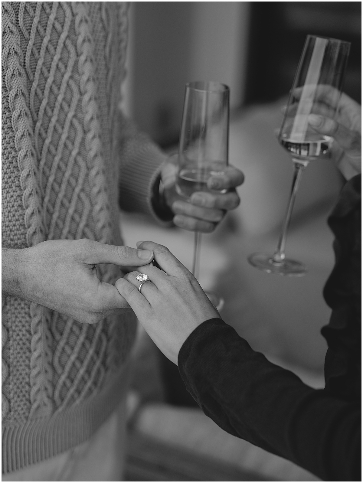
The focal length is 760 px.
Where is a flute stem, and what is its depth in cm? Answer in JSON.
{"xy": [289, 210], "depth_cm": 78.2}
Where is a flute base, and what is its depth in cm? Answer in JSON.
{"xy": [277, 266], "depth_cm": 80.1}
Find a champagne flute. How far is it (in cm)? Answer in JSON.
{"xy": [302, 135], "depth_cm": 71.7}
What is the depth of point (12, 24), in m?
0.600
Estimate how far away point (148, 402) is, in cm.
102.9
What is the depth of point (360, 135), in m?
0.730
